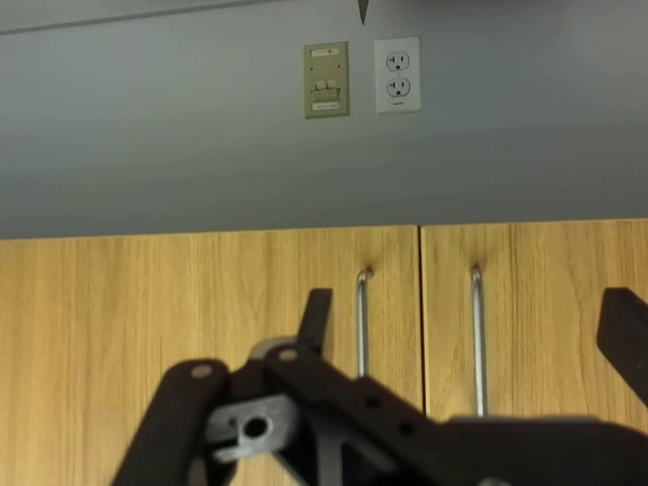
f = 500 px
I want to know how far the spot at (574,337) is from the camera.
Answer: 32 centimetres
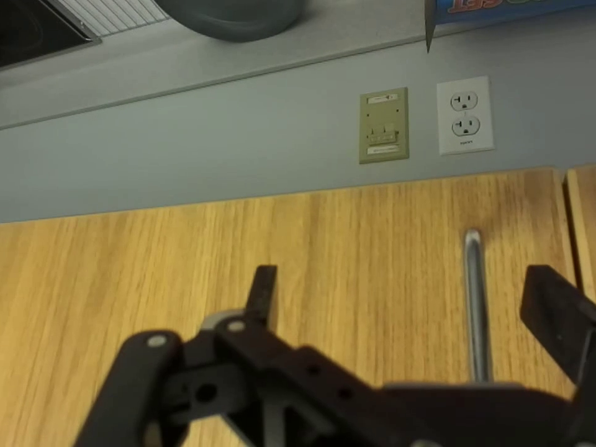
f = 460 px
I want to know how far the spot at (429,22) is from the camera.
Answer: 55 centimetres
